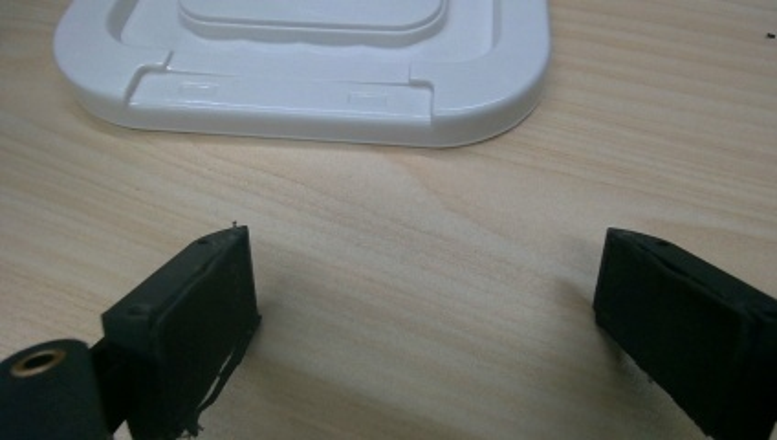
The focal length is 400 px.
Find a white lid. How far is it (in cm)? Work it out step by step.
Position in the image: (404, 72)
Endpoints: (65, 73), (543, 73)
Size in pixels = 543 - 65 = 478 px
True size ≈ 14.9 cm
Depth = focal length × true size / size in pixels = 400 × 14.9 / 478 = 12.5 cm
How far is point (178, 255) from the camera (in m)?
0.071
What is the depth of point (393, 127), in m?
0.118
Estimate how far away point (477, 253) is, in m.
0.108
